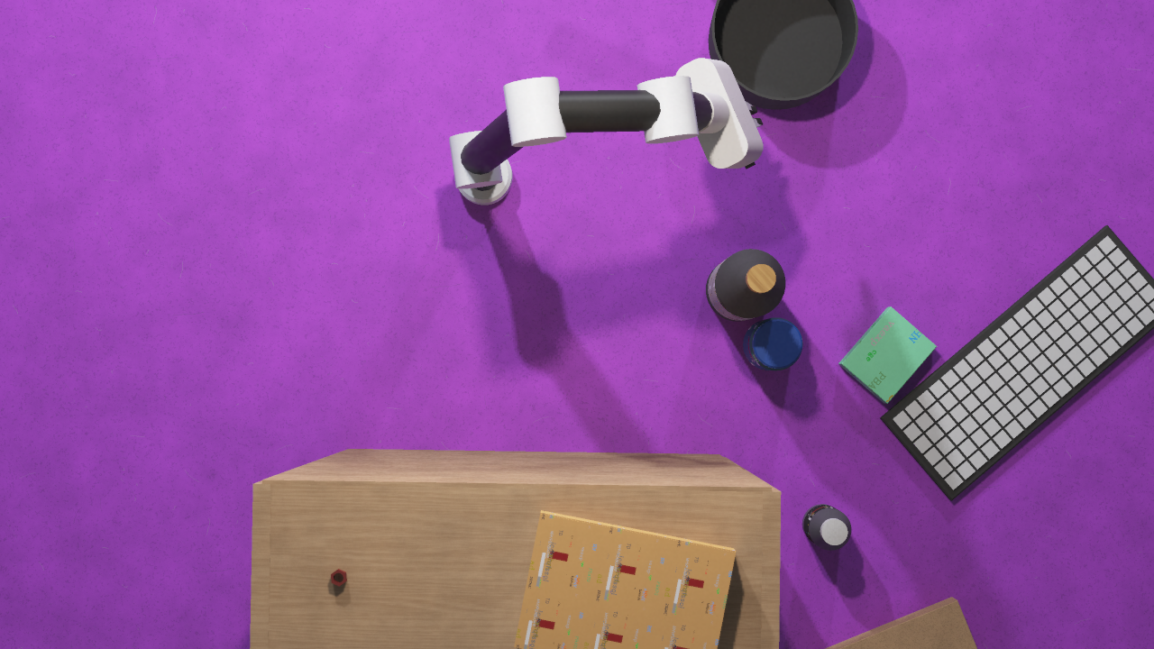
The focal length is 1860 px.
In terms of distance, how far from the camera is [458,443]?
7.357 feet

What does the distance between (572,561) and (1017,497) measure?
2.730 ft

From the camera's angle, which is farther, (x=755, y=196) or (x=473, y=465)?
(x=755, y=196)

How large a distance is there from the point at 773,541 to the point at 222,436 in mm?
860

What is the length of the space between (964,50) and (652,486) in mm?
879

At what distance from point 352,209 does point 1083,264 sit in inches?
34.63

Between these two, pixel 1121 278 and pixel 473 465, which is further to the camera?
pixel 1121 278

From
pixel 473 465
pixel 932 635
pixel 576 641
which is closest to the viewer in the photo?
pixel 576 641

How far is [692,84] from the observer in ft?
6.28

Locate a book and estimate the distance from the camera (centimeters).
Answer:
(621, 589), 160.2 centimeters

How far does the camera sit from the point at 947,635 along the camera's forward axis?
2202 mm

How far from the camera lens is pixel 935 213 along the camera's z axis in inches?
88.50

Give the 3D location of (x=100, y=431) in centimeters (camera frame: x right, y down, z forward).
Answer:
(-57.4, 12.9, 224.3)

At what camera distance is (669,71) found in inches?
88.67

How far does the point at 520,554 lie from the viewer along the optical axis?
162.9 cm

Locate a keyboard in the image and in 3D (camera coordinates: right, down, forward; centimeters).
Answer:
(1026, 363), at (53.8, 4.7, 222.7)

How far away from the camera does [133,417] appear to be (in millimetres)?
2244

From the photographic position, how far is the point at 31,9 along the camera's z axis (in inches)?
88.76

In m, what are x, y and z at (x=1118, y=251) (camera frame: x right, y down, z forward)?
(0.648, -0.087, 2.230)
